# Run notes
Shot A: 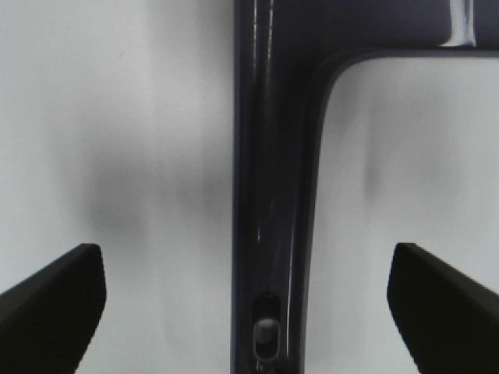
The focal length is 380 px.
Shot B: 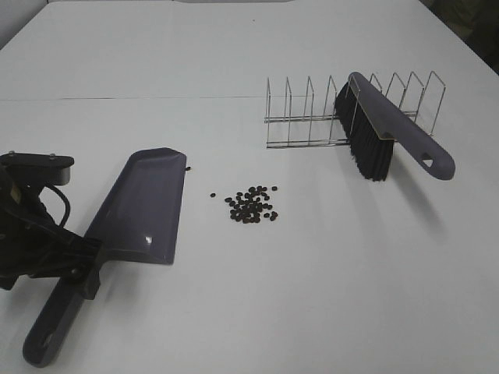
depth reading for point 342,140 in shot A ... 162 millimetres
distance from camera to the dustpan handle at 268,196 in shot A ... 158 millimetres
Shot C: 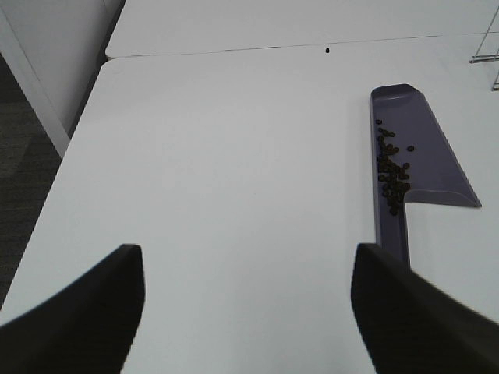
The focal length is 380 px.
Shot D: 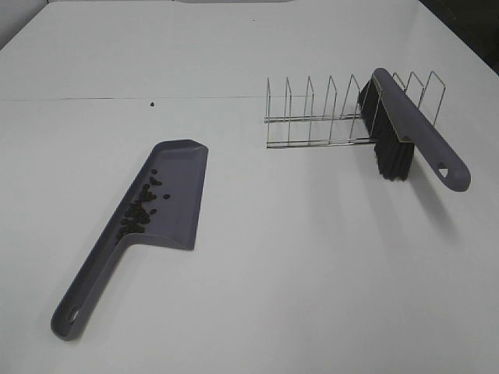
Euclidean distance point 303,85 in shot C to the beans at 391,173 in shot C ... 206 millimetres
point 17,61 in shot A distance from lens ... 151 millimetres
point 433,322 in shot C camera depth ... 77 millimetres
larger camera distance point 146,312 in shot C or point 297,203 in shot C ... point 297,203 in shot C
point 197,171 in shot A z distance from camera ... 165 millimetres
